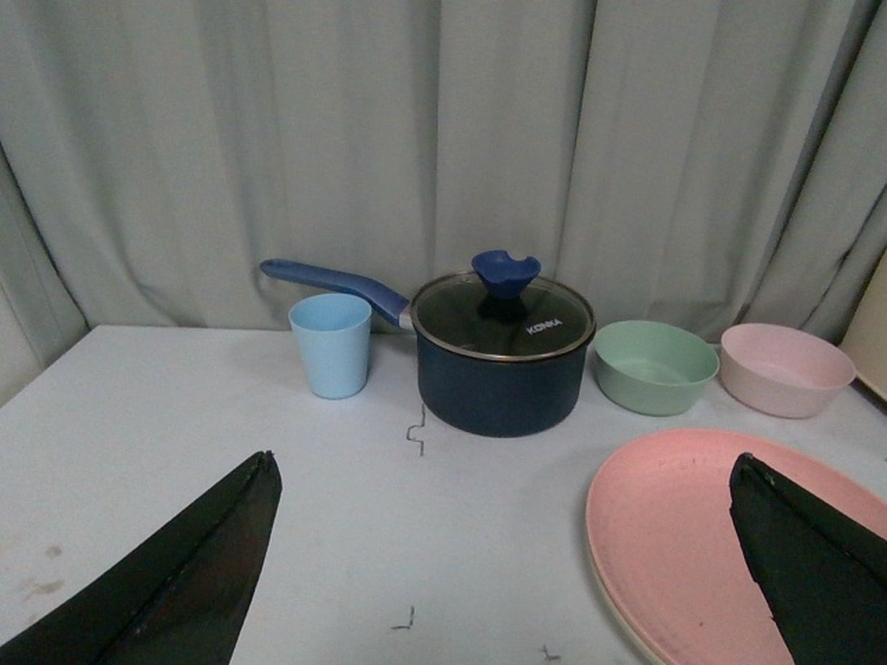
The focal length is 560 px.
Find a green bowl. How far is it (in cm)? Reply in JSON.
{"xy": [654, 367], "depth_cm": 60.4}
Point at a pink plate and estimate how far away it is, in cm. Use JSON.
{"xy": [685, 596], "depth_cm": 35.7}
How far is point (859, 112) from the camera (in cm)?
48.3
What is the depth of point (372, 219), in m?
0.559
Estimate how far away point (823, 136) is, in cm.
52.0
